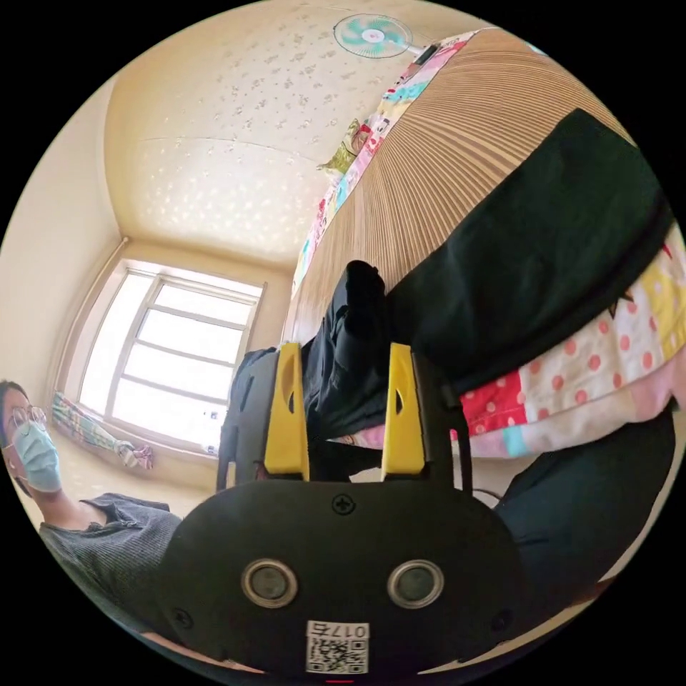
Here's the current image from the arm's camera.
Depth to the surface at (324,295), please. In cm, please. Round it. 58 cm
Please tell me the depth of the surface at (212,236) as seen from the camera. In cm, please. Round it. 149 cm
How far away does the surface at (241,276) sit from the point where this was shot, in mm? 1768 mm
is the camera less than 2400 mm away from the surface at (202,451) yes
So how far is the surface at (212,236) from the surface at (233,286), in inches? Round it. 22 in
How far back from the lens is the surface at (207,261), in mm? 1638 mm
